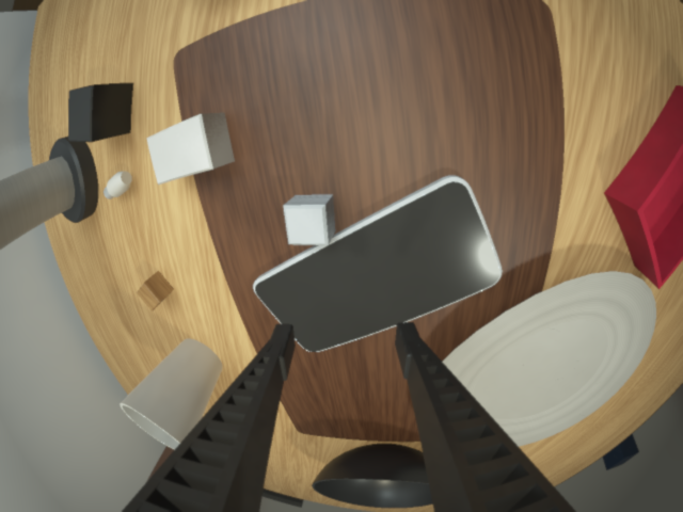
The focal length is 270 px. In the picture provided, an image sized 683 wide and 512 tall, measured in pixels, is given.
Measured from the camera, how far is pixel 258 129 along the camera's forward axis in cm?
14.1

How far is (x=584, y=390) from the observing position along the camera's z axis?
18.9cm

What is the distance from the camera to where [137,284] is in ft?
0.749

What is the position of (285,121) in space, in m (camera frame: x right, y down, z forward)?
(-0.031, -0.074, 0.137)

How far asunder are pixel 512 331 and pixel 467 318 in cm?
3.5

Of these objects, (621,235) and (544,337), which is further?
(544,337)

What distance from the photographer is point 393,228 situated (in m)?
0.147

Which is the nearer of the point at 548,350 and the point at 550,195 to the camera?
the point at 550,195

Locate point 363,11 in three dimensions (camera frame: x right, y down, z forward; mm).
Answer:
(11, -126, 101)

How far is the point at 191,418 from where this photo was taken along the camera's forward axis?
186mm

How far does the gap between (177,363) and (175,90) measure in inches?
8.99

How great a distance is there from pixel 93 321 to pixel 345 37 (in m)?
0.500

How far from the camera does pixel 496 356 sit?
0.183 metres

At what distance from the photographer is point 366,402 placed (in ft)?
0.795

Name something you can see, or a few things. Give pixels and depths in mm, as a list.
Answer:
- block (191, 147): 126 mm
- cup (175, 393): 187 mm
- phone (385, 268): 160 mm
- plug (117, 185): 157 mm
- cube (310, 220): 138 mm
- plate (558, 353): 174 mm

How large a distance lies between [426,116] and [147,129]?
0.187 meters

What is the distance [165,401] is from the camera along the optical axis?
6.87 inches

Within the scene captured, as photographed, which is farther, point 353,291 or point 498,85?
point 353,291
